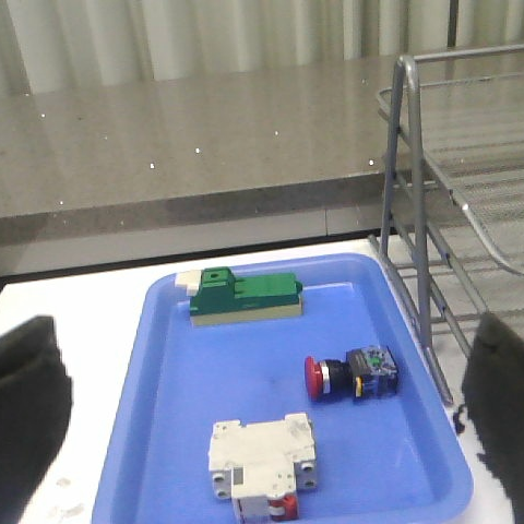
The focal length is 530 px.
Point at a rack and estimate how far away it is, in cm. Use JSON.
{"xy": [521, 150], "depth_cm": 52.4}
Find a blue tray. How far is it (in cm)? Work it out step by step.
Pixel: (393, 466)
Edges: (124, 390), (434, 388)
Apparent size = sqrt((434 - 124)^2 + (390 - 388)^2) = 310 px
Actual size ≈ 26.3 cm
Depth = focal length * actual size / apparent size = 530 * 26.3 / 310 = 45.0 cm
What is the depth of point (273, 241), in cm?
70.1
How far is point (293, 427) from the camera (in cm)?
40.7
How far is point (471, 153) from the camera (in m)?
0.531
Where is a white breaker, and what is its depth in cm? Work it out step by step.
Pixel: (262, 461)
Edges: (210, 475), (316, 464)
Apparent size = sqrt((316 - 210)^2 + (475 - 464)^2) = 107 px
Actual size ≈ 7.5 cm
Depth = focal length * actual size / apparent size = 530 * 7.5 / 107 = 37.1 cm
